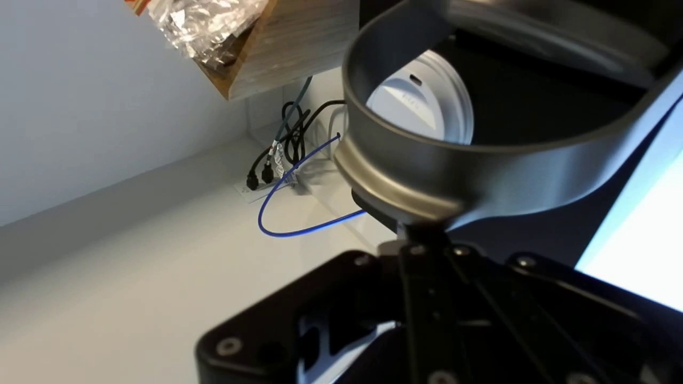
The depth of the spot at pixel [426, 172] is 133 millimeters.
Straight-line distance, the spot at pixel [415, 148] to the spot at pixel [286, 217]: 772 millimeters.
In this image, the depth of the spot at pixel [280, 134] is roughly 867 millimeters.
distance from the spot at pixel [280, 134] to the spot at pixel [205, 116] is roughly 211 millimeters
